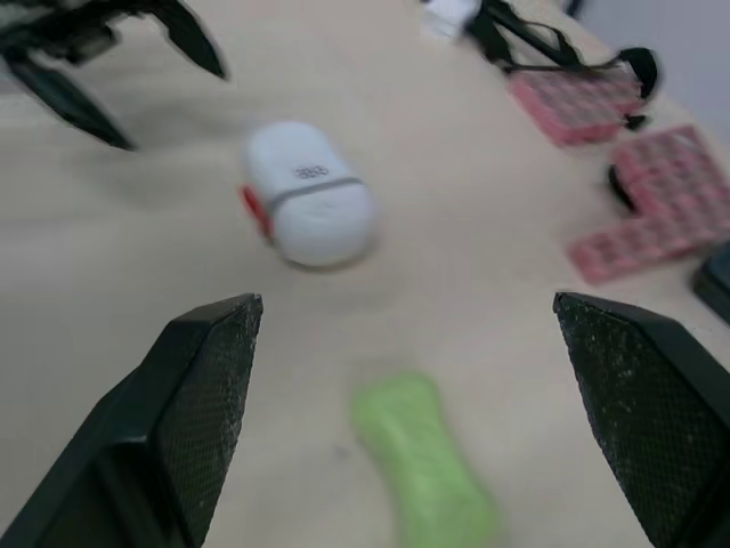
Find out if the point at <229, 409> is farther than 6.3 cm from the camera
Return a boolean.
True

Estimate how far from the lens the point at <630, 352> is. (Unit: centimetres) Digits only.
7.4

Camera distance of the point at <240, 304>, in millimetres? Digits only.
91

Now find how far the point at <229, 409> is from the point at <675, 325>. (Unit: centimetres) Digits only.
7.7

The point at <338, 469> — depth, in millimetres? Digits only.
209

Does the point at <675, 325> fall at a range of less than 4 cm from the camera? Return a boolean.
False

